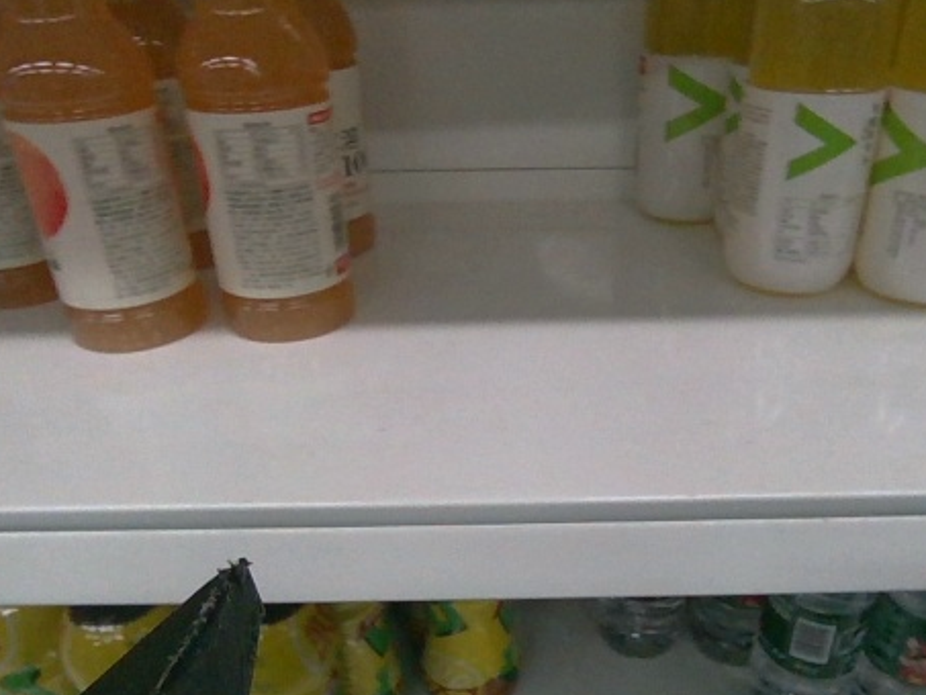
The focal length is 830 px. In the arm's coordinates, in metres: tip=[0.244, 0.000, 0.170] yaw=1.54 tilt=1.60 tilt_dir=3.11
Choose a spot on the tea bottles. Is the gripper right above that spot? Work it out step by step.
Tea bottles: at (152, 131)
Where the gripper would land: below the image
Offset right in the image ≈ -0.161 m
Offset up in the image ≈ 0.286 m
Image right, in the arm's axes = (cos(yaw), sin(yaw)) = (cos(1.54), sin(1.54)) = (0.031, 1.000)
Image up, in the arm's axes = (-sin(yaw), cos(yaw)) = (-1.000, 0.031)
Move = offset right × image right + offset up × image up = -0.161 × (0.031, 1.000) + 0.286 × (-1.000, 0.031) = (-0.291, -0.152) m
Goal = tip + move = (0.244, 0.000) + (-0.291, -0.152) = (-0.047, -0.152) m
Distance to move = √((-0.291)² + (-0.152)²) = 0.328 m
Lined up (within 0.02 m)? 0.328 ≥ 0.02, so no
